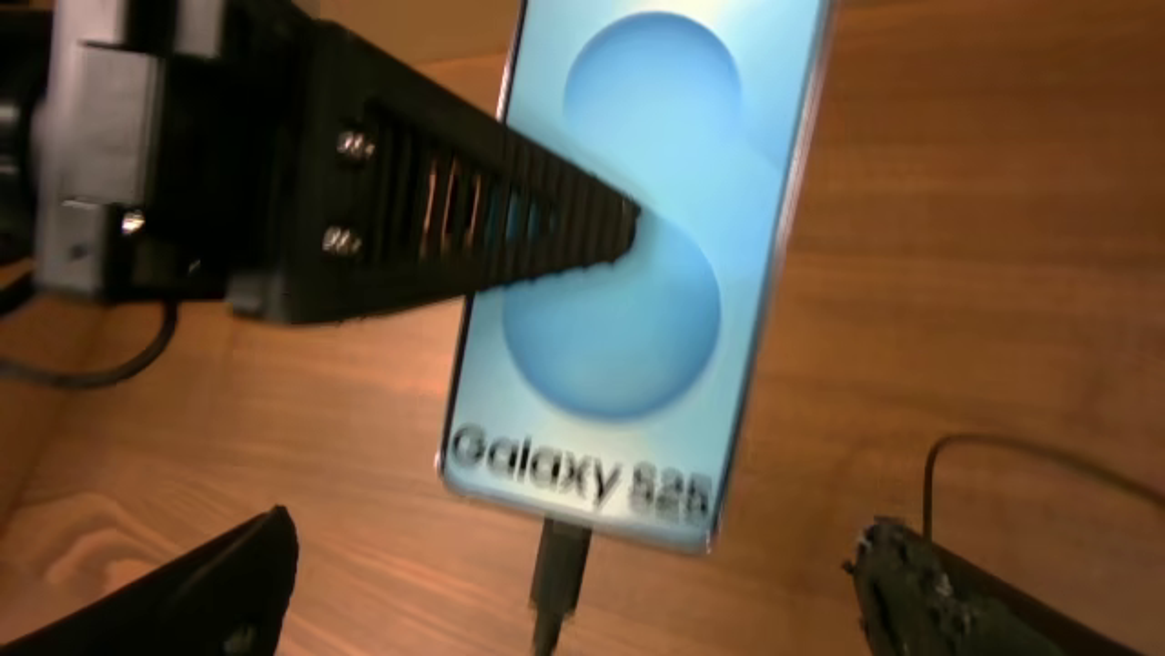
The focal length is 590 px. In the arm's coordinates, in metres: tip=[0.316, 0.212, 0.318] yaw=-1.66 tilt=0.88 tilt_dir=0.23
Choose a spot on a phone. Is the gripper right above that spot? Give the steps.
Phone: pixel (661, 88)
Where the gripper would land: (647, 551)
Gap right in the image ≈ 0.016 m
Gap up in the image ≈ 0.099 m
Image right, in the arm's axes = (cos(yaw), sin(yaw)) = (cos(-1.66), sin(-1.66)) = (-0.089, -0.996)
Image up, in the arm's axes = (-sin(yaw), cos(yaw)) = (0.996, -0.089)
Move = gap right · image right + gap up · image up = 0.016 · (-0.089, -0.996) + 0.099 · (0.996, -0.089) = (0.097, -0.025) m
Goal = tip + move = (0.316, 0.212) + (0.097, -0.025) = (0.413, 0.187) m
Length of the move = √(0.097² + (-0.025)²) = 0.100 m
Lined up (within 0.02 m)? 0.100 ≥ 0.02, so no
